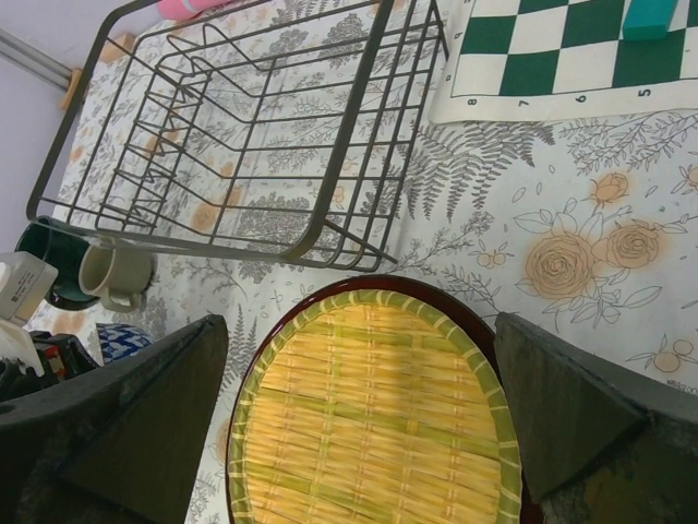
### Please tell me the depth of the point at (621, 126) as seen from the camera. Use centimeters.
Around 29.0 centimeters.

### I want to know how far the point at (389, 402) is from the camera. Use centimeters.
Its depth is about 25.3 centimeters.

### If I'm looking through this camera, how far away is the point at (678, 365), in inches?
The depth is 9.3 inches.

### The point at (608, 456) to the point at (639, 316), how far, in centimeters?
My estimate is 20.9 centimeters.

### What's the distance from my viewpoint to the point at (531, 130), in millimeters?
Maybe 324 millimeters.

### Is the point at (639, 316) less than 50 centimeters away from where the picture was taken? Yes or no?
yes

